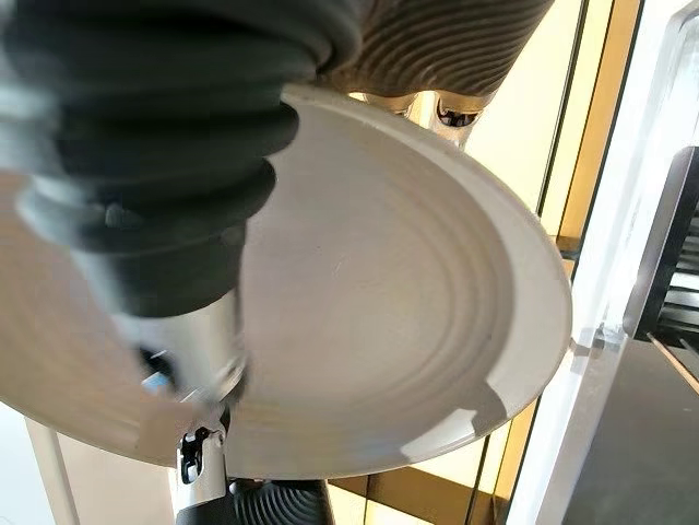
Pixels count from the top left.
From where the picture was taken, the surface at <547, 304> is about 95mm away.
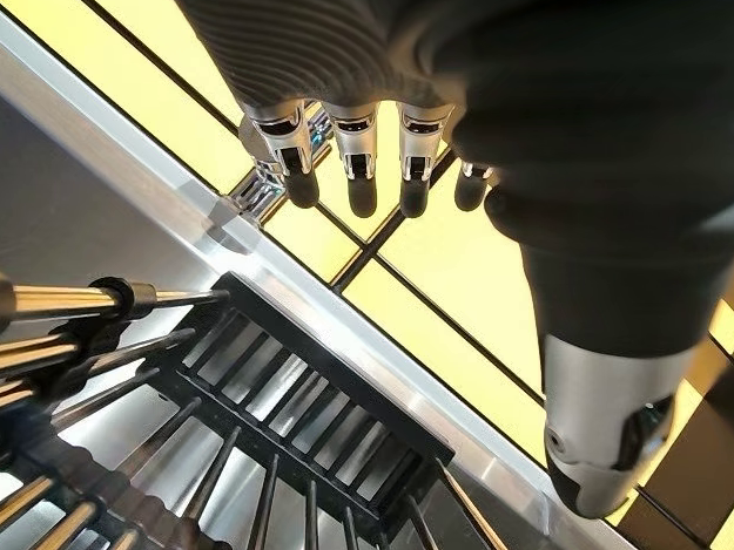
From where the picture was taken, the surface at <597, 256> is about 47mm away.
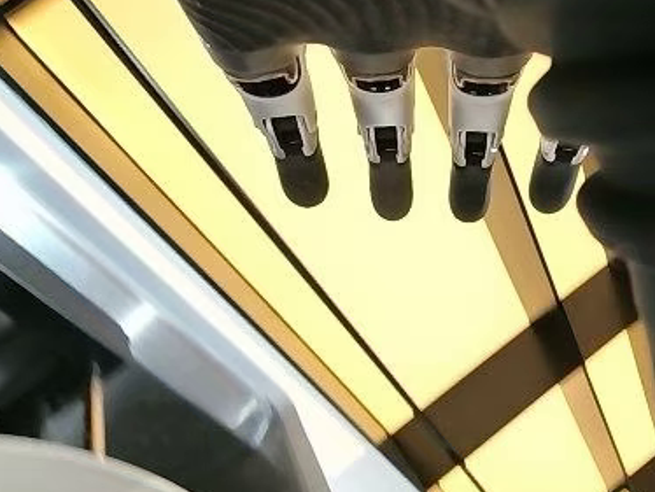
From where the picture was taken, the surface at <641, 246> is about 56mm away.
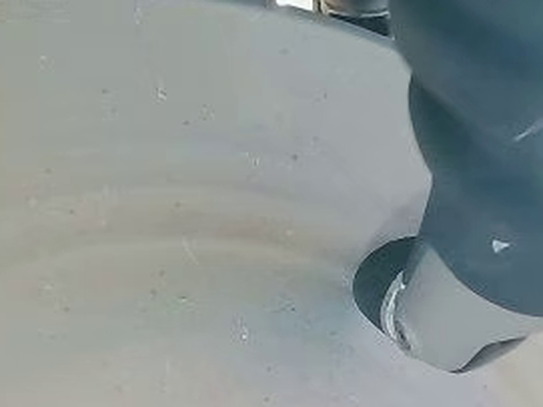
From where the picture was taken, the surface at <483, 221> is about 83mm away.
